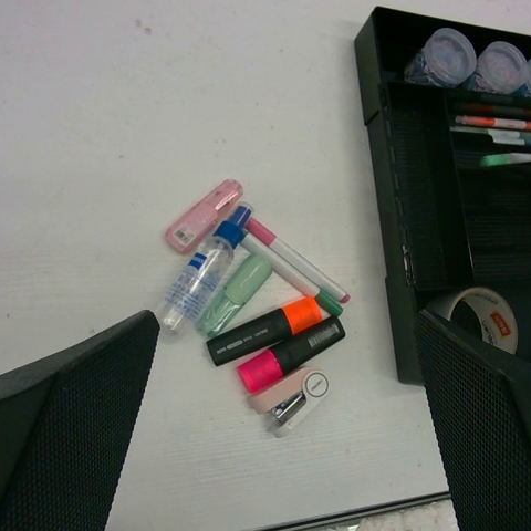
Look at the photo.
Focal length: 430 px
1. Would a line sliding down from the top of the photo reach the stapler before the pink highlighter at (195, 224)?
no
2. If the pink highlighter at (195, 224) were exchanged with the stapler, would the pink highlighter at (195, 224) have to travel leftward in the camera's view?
no
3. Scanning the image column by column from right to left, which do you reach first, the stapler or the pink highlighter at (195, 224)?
the stapler
